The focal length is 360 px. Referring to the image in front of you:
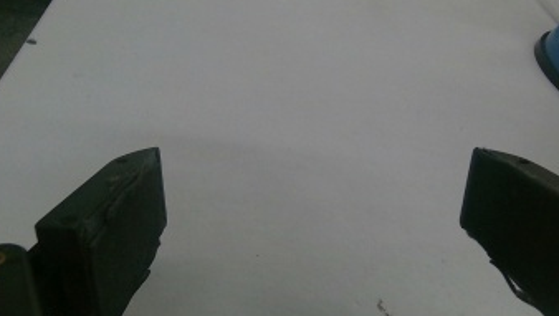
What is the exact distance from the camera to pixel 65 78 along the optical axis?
171mm

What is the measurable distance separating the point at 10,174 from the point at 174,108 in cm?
7.2

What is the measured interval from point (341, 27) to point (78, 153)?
0.605 ft

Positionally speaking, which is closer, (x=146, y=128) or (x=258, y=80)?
(x=146, y=128)

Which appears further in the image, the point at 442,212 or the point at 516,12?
the point at 516,12

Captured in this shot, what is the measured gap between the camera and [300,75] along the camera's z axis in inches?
8.25

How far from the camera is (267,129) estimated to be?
17.9 centimetres

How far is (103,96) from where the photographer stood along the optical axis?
170 millimetres

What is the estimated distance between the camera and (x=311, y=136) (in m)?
0.183

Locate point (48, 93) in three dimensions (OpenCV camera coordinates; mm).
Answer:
(-106, -30, 163)

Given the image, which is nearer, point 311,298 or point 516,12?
point 311,298

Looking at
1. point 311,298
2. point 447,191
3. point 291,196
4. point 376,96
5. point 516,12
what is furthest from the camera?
point 516,12

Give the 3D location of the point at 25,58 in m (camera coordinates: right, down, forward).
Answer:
(-0.125, -0.049, 0.174)

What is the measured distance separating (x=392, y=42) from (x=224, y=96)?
137 millimetres

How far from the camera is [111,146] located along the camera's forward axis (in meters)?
0.154

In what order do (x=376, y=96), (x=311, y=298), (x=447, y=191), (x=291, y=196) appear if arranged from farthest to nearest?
(x=376, y=96) → (x=447, y=191) → (x=291, y=196) → (x=311, y=298)

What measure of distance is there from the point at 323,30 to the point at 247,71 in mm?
71

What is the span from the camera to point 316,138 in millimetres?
183

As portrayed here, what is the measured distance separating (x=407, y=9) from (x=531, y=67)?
10.7cm

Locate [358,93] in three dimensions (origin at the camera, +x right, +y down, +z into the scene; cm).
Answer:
(4.5, -3.7, 20.9)

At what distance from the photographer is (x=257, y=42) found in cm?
21.9

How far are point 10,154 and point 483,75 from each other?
285 mm

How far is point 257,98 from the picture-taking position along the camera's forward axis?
19.1 centimetres
